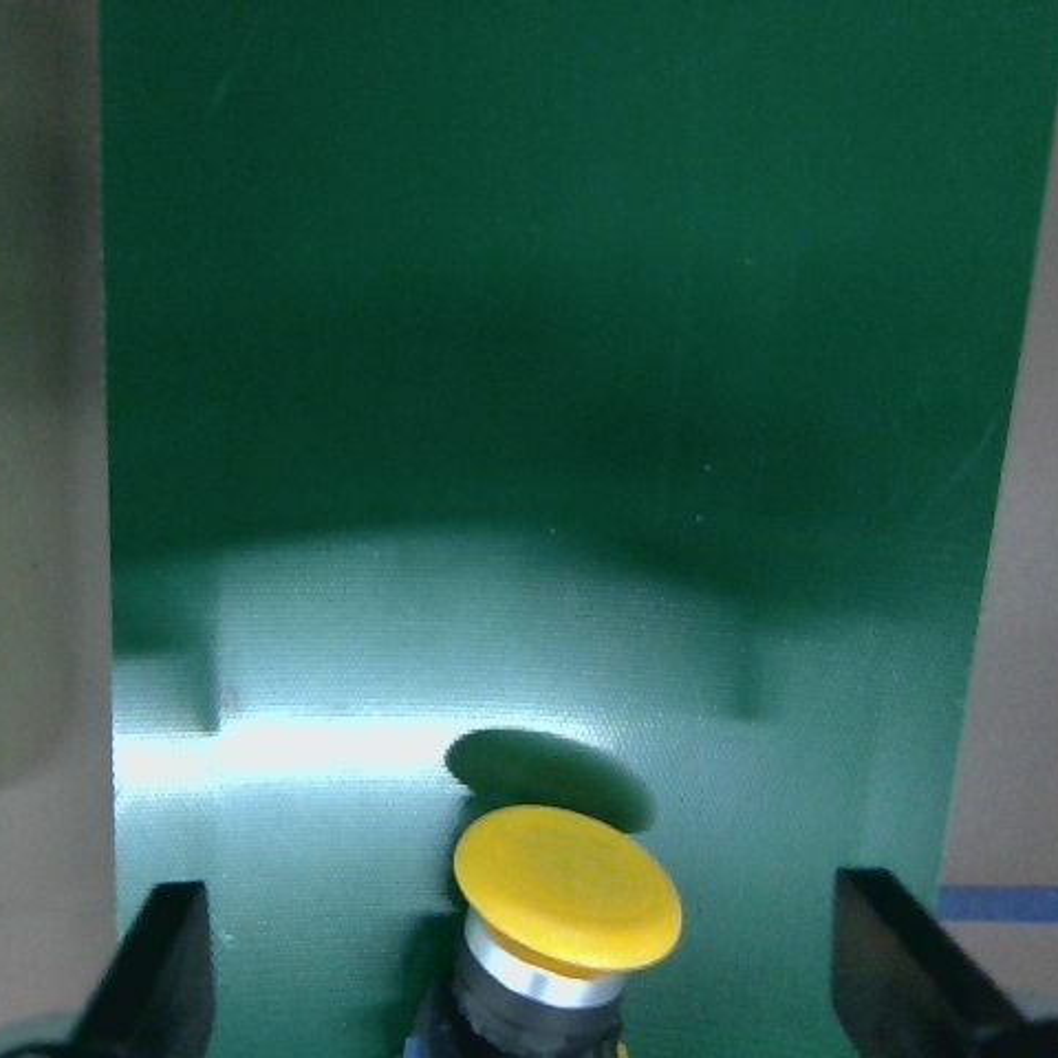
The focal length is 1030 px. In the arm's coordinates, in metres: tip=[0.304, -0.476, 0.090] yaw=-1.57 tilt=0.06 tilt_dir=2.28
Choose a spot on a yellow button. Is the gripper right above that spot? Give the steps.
Yellow button: pixel (558, 882)
Going straight down, the gripper lands at: (513, 879)
Gap right in the picture ≈ 0.008 m
Gap up in the picture ≈ -0.002 m
Picture right, in the arm's axes = (cos(yaw), sin(yaw)) = (cos(-1.57), sin(-1.57)) = (0.001, -1.000)
Picture up, in the arm's axes = (-sin(yaw), cos(yaw)) = (1.000, 0.001)
Move = gap right * picture right + gap up * picture up = 0.008 * (0.001, -1.000) + (-0.002) * (1.000, 0.001) = (-0.002, -0.008) m
Target = tip + move = (0.304, -0.476) + (-0.002, -0.008) = (0.302, -0.484) m
Distance to move = sqrt((-0.002)^2 + (-0.008)^2) = 0.008 m
Lined up (within 0.02 m)? 0.008 < 0.02, so yes
